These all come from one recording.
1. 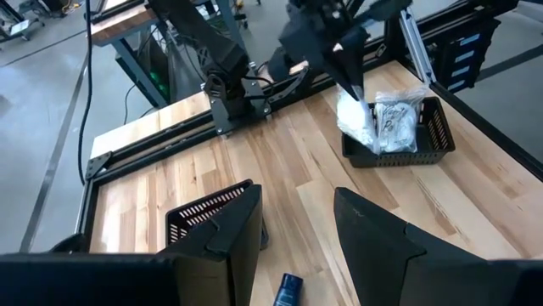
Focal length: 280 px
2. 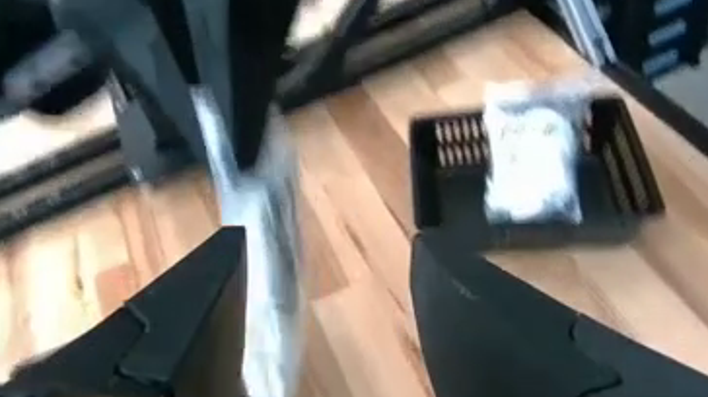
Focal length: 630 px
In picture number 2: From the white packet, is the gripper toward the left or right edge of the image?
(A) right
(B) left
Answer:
(B)
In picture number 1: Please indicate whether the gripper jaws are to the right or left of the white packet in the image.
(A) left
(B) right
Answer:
(A)
